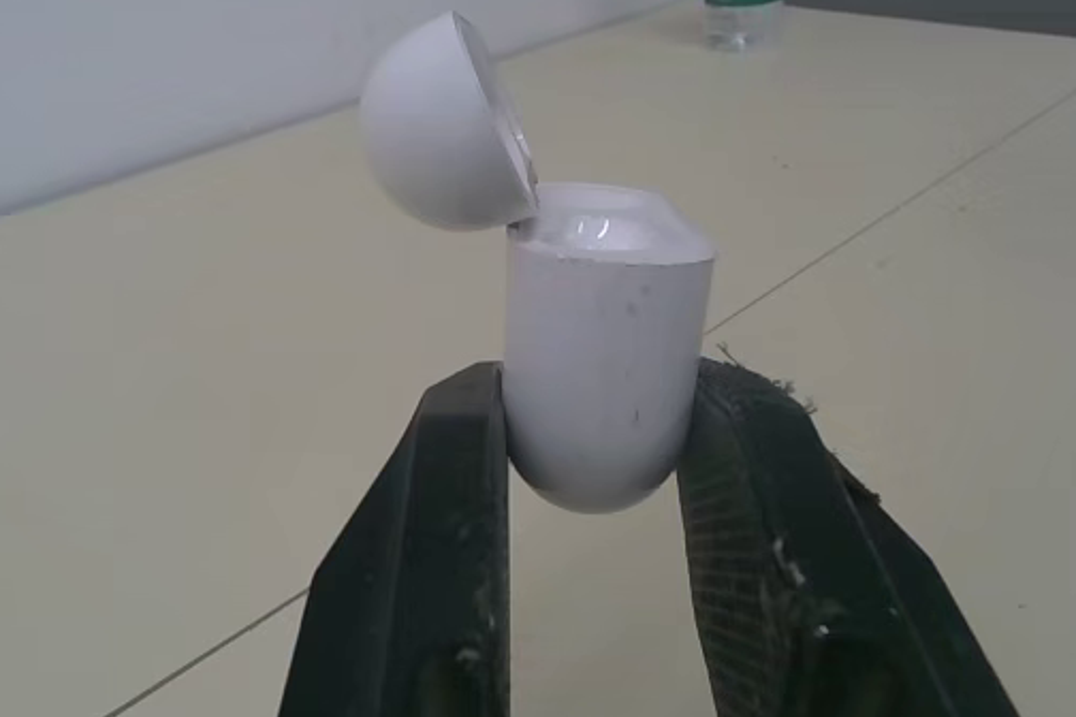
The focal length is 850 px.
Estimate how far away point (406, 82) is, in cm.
7.6
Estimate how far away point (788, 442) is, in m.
0.073
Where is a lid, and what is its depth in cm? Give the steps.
Pixel: (449, 156)
Edge pixels: (400, 39), (478, 226)
Size in the image = √((478 - 400)² + (226 - 39)²) = 203 px
True size ≈ 1.9 cm
Depth = focal length × true size / size in the image = 850 × 1.9 / 203 = 8.0 cm
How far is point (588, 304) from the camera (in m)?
0.078
